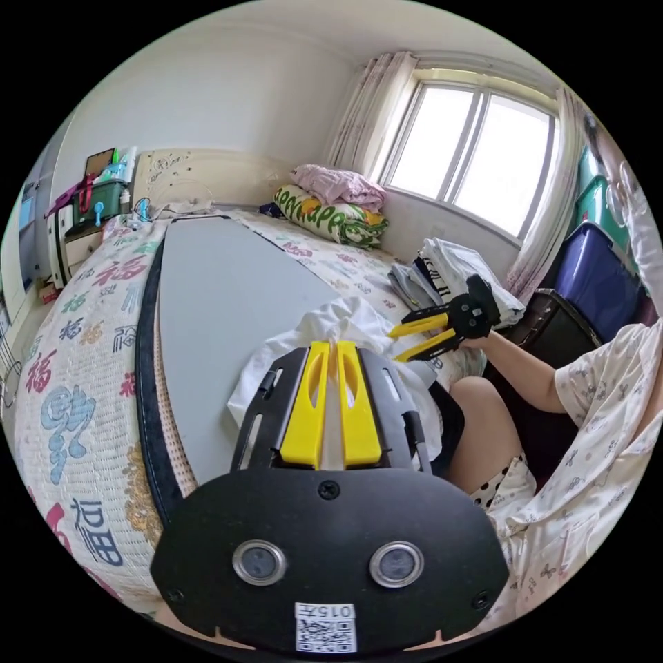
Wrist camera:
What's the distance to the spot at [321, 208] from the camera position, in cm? About 141.1 centimeters from the camera.
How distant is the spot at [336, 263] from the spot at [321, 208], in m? About 0.836 meters, straight-line.
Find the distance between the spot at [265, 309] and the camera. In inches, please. About 17.7 inches from the camera.
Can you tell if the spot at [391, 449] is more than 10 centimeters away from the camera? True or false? False
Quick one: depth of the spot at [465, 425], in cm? Somewhere near 40.1 centimeters.
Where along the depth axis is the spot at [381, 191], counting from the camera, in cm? Close to 148.2 centimeters.
